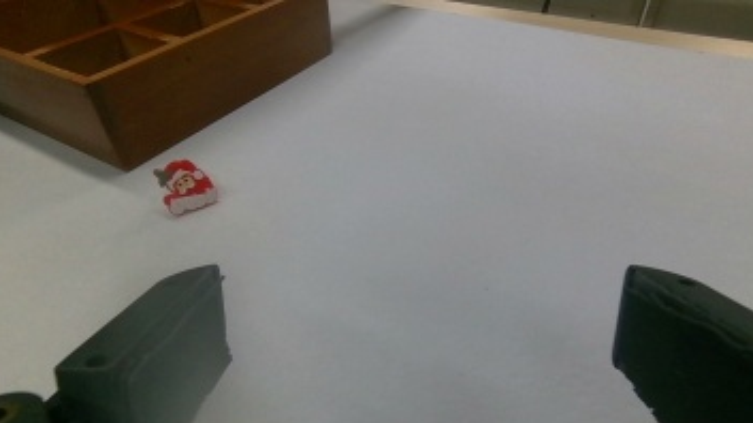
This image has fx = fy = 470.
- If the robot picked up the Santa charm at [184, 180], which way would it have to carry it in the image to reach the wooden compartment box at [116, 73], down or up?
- up
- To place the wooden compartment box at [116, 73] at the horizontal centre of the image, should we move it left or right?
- right
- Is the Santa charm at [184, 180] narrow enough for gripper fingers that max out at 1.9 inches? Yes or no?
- yes
